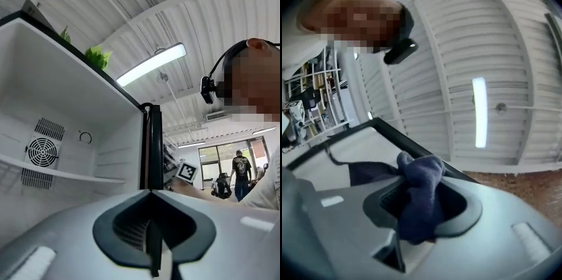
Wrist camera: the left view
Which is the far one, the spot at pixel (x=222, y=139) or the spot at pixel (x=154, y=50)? spot at pixel (x=222, y=139)
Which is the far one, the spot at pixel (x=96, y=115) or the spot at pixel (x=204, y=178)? spot at pixel (x=204, y=178)
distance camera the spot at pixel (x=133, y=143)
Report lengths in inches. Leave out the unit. 10.4
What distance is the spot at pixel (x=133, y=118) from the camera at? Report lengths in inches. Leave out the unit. 11.5
